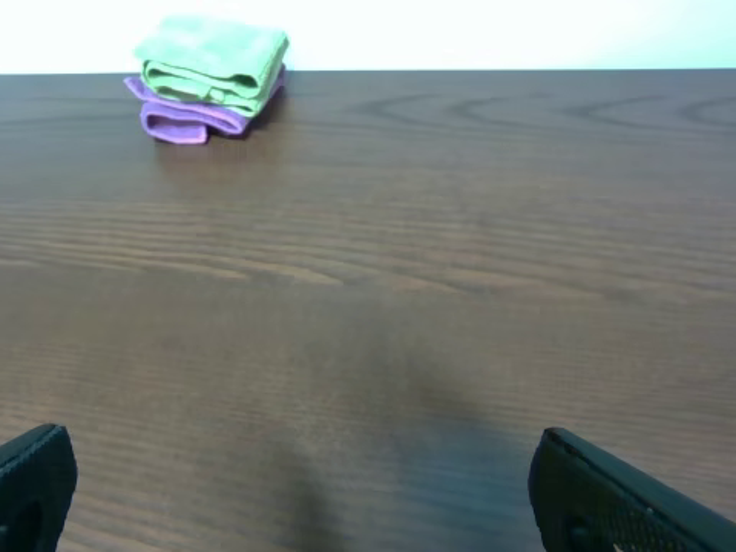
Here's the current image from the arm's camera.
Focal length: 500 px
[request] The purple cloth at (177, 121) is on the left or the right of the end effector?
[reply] Easy: left.
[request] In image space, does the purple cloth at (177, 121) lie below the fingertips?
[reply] No.
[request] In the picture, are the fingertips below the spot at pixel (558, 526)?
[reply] No.
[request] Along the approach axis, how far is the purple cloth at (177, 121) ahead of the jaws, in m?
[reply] 0.413 m or so.
